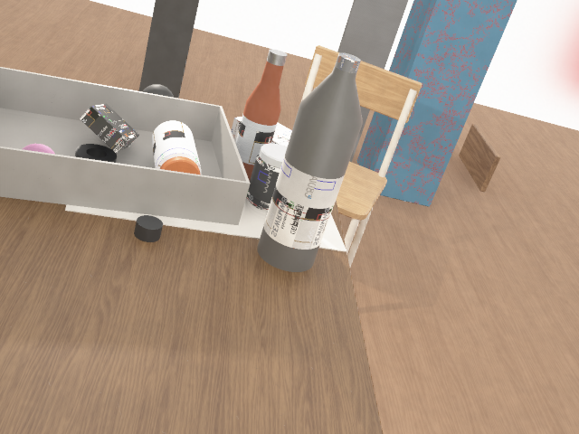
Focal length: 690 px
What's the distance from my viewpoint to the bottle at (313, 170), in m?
Roughly 0.92 m
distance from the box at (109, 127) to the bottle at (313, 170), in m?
Roughly 0.37 m
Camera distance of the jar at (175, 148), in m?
Roughly 1.08 m
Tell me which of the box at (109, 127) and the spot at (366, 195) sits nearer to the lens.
The box at (109, 127)
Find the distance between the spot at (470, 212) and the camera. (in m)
Roughly 3.84 m
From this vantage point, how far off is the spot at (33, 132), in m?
Roughly 1.15 m
